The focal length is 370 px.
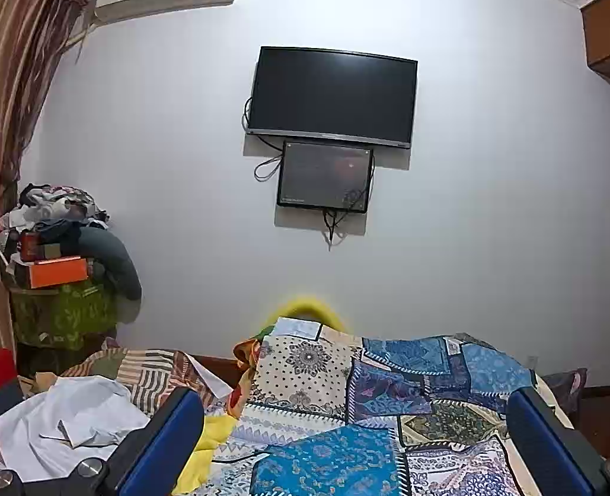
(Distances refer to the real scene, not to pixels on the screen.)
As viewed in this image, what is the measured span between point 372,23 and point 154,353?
172.5cm

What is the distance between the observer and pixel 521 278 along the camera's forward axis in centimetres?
162.2

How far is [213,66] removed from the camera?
5.326 ft

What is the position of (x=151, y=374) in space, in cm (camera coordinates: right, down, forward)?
(-50.6, 38.6, 105.1)

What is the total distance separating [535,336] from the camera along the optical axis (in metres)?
1.65

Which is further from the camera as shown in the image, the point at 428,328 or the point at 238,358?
the point at 428,328

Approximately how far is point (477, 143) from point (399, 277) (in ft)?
2.51

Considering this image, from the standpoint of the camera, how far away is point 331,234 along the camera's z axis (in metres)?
1.67

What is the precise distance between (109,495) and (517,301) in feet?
6.41

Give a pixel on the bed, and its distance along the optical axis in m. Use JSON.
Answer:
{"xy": [331, 457], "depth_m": 0.493}

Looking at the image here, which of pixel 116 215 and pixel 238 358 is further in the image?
pixel 116 215

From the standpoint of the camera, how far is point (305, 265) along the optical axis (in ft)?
5.55

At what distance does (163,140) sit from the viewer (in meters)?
1.67

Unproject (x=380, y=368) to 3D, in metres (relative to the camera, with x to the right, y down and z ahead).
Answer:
(0.193, 0.310, 0.890)

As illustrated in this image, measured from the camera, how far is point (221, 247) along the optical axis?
1707 mm

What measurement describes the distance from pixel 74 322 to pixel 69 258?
26.9 cm

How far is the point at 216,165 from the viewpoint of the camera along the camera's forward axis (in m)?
1.67

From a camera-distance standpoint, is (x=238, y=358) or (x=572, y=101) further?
(x=572, y=101)
